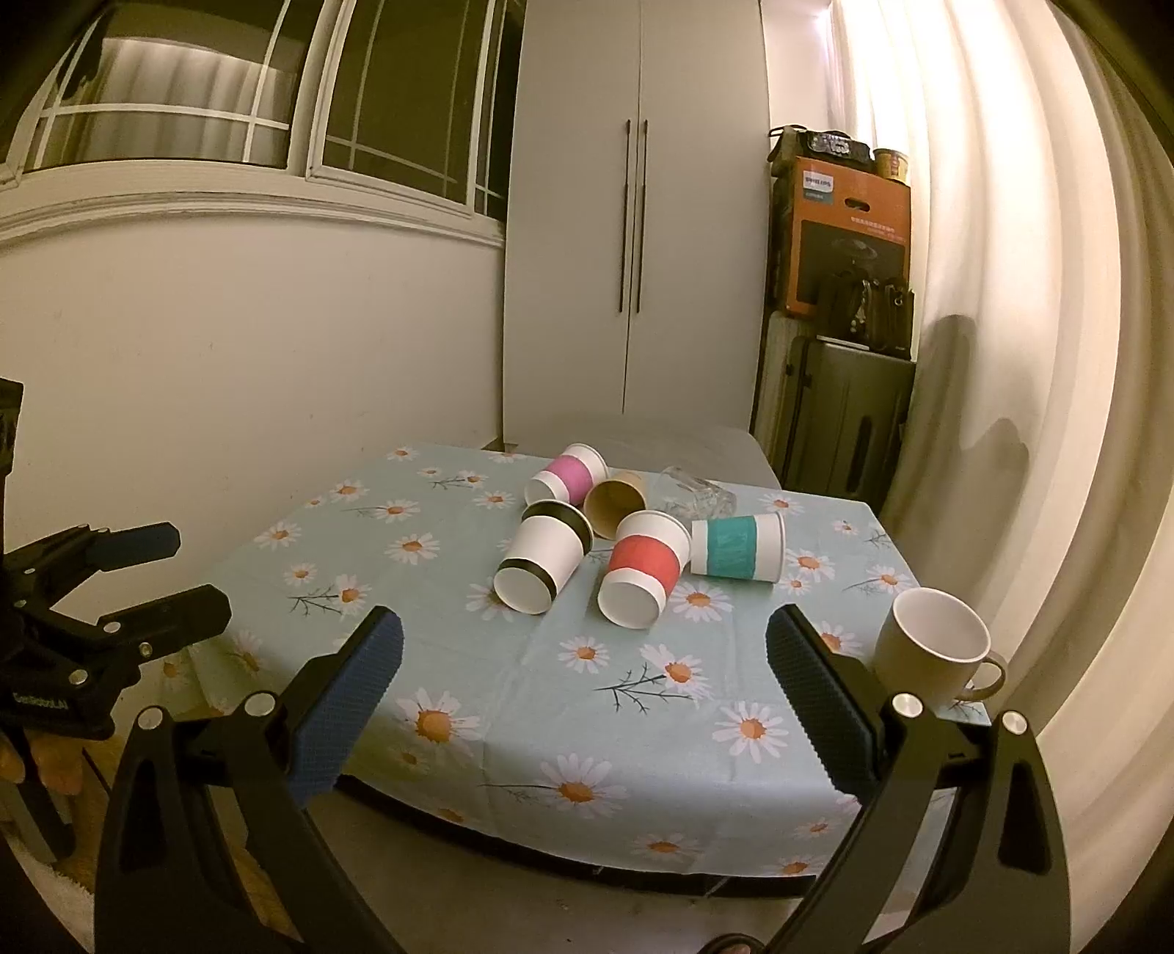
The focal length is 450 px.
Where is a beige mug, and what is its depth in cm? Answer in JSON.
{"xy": [947, 630], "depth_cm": 27.0}
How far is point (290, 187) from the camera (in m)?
0.598
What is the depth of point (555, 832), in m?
0.268
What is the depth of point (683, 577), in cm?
44.0
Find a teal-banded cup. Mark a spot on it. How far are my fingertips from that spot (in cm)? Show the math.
Where the fingertips would meet: pixel (584, 611), depth ≈ 12.9 cm
Teal-banded cup: pixel (739, 548), depth ≈ 40.6 cm
Ahead = object depth - fingertip depth = 40.6 - 12.9 = 27.7 cm
Right of the fingertips ≈ 15.0 cm
Down from the fingertips ≈ 2.1 cm
Distance = √(ahead² + right² + down²) = √(27.7² + 15.0² + 2.1²) = 31.6 cm
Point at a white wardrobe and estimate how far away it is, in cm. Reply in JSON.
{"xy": [637, 166], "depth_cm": 135.0}
